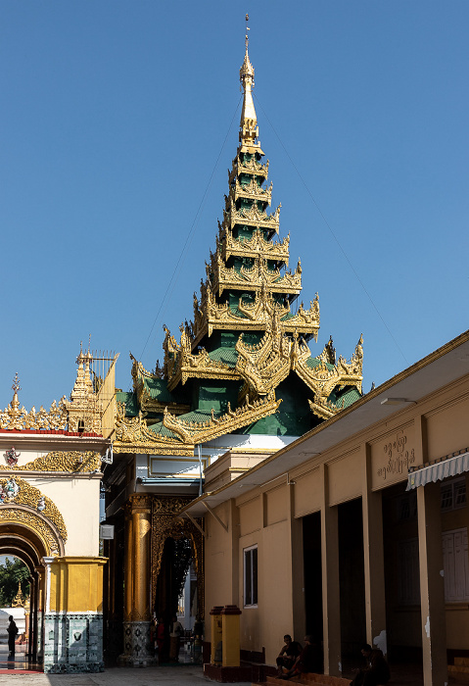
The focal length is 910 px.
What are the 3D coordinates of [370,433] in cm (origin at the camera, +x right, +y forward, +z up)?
(190, 1266, -127)

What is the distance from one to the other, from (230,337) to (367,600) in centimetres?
1675

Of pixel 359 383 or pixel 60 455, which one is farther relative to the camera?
pixel 359 383

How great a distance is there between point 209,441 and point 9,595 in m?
41.5

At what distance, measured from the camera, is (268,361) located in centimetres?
2512

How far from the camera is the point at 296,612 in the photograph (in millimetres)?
15406

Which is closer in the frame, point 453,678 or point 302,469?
point 453,678

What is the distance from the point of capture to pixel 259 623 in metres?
17.8

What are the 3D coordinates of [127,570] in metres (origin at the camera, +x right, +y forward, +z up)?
(-2.71, 22.95, -5.77)

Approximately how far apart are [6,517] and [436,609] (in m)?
10.5

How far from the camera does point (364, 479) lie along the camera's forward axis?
41.6 ft

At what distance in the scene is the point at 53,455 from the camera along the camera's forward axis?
1875 centimetres

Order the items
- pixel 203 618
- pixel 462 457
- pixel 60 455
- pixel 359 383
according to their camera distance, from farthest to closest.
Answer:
1. pixel 359 383
2. pixel 203 618
3. pixel 60 455
4. pixel 462 457

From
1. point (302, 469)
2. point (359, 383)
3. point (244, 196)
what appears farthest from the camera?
point (244, 196)

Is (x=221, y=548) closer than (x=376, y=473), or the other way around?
(x=376, y=473)

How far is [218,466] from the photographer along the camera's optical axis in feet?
70.7

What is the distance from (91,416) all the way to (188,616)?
26211 mm

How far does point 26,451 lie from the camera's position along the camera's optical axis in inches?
735

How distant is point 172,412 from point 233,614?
1072 centimetres

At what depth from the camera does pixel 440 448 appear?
10633mm

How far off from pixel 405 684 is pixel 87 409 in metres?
9.75

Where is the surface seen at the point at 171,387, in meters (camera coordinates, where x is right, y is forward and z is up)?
(-1.89, 27.36, -1.35)

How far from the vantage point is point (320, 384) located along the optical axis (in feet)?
82.3
